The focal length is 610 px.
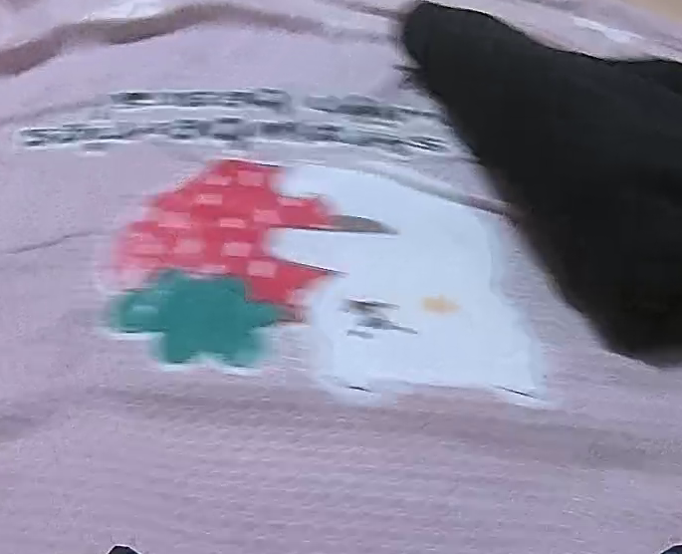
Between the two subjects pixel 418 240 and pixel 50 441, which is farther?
pixel 418 240

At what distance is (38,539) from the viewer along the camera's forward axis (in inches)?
4.69

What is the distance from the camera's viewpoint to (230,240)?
221 millimetres

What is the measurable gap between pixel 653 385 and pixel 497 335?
0.055 m

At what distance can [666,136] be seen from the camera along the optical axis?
0.208 m

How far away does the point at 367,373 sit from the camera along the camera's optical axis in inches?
6.75

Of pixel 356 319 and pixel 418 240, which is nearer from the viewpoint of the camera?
pixel 356 319

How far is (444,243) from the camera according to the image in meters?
0.231

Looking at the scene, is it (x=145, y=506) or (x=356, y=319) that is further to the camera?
(x=356, y=319)

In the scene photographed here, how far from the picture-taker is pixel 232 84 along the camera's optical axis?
31.8 cm

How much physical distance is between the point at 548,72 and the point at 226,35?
20.8cm

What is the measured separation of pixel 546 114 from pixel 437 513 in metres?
0.172

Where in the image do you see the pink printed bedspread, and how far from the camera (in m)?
(297, 471), 0.144 m

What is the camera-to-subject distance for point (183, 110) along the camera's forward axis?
0.294 meters

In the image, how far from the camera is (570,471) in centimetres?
15.1

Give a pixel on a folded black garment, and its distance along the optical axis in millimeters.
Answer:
(655,191), 197 millimeters

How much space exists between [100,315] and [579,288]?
0.167 meters

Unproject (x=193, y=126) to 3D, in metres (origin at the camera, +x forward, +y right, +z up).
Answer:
(0.283, -0.070, 0.073)

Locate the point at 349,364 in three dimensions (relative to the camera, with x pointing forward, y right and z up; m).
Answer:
(0.174, 0.003, -0.025)
